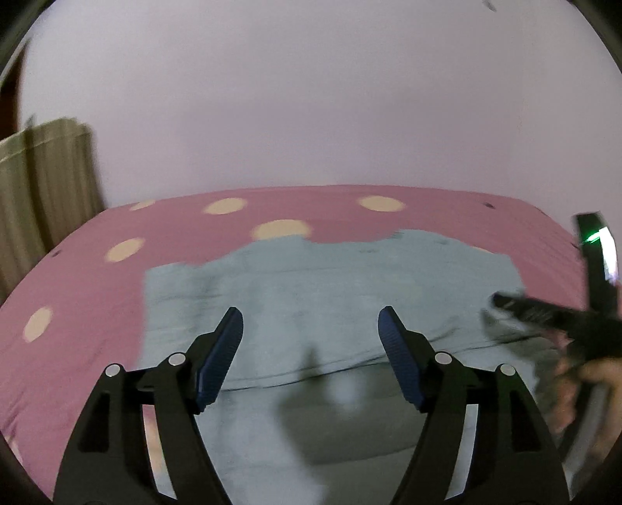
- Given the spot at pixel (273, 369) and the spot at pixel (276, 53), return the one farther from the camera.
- the spot at pixel (276, 53)
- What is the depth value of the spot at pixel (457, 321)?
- around 0.247 metres
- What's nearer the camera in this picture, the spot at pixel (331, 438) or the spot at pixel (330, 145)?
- the spot at pixel (331, 438)
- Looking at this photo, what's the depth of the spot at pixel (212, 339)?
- around 0.086 metres
